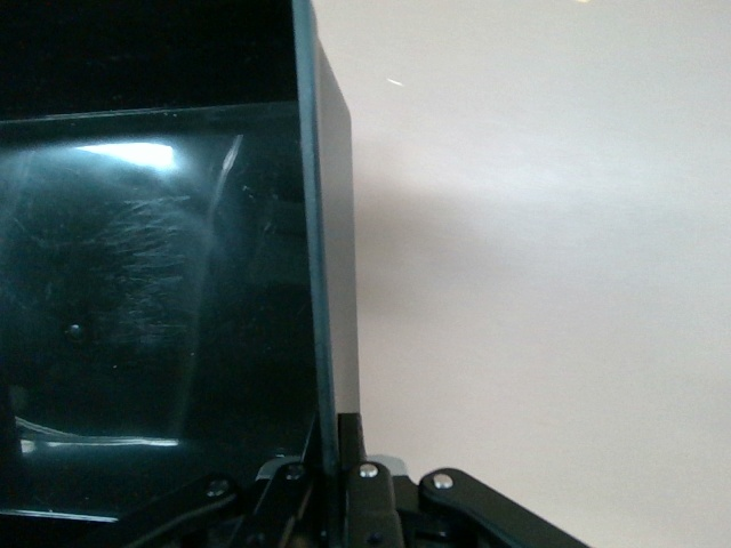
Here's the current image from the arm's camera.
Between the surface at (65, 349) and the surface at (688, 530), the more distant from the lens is the surface at (688, 530).
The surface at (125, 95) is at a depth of 19.8 cm.
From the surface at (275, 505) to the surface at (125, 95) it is 18.8 cm.
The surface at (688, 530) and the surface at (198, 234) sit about 47.4 cm from each other.
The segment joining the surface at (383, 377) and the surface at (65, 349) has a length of 26.0 cm.
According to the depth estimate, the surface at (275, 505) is 10.0 cm from the camera.
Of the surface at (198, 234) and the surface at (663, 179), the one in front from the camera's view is the surface at (198, 234).
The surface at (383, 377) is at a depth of 41.4 cm.
